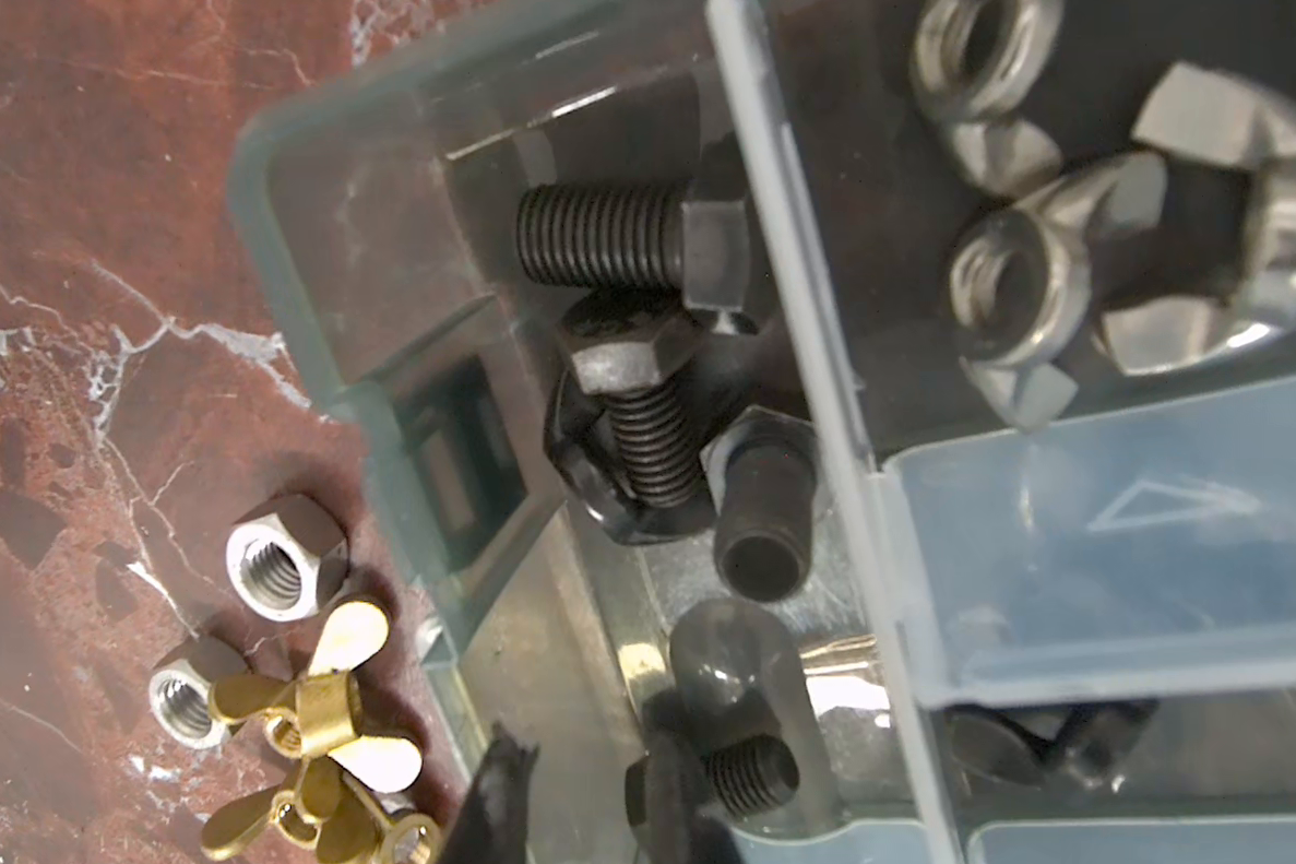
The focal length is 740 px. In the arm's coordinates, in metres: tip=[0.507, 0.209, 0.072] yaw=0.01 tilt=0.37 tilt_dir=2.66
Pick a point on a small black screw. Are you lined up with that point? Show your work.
Small black screw: pixel (741, 768)
Going straight down, the gripper lands at: (663, 544)
Error right in the image ≈ 0.018 m
Error up in the image ≈ -0.039 m
Image right, in the arm's axes = (cos(yaw), sin(yaw)) = (cos(0.01), sin(0.01)) = (1.000, 0.010)
Image up, in the arm's axes = (-sin(yaw), cos(yaw)) = (-0.010, 1.000)
Move = error right × image right + error up × image up = 0.018 × (1.000, 0.010) + (-0.039) × (-0.010, 1.000) = (0.018, -0.039) m
Target = tip + move = (0.507, 0.209) + (0.018, -0.039) = (0.525, 0.170) m
Distance to move = √(0.018² + (-0.039)²) = 0.043 m
Lined up (within 0.02 m)? 0.043 ≥ 0.02, so no
